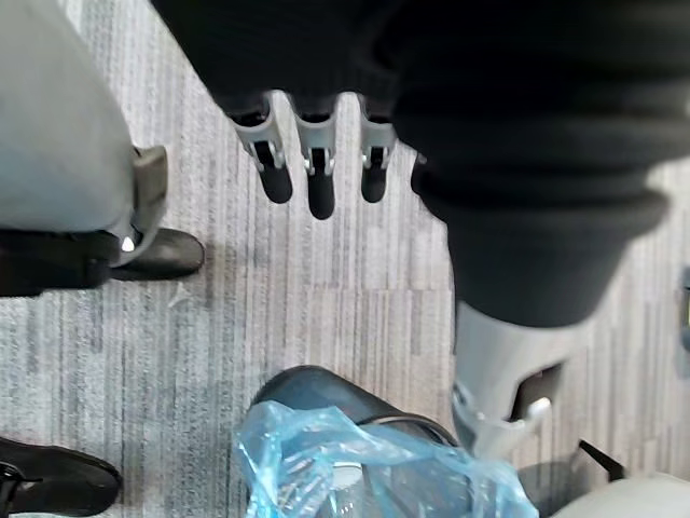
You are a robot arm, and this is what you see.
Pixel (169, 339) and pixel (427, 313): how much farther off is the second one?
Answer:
15.4 cm.
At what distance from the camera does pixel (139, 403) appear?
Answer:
40.8 cm.
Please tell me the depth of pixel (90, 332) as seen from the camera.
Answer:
38.8 cm.
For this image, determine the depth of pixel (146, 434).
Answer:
41.0 cm.
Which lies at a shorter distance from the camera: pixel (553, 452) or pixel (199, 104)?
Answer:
Pixel (199, 104).
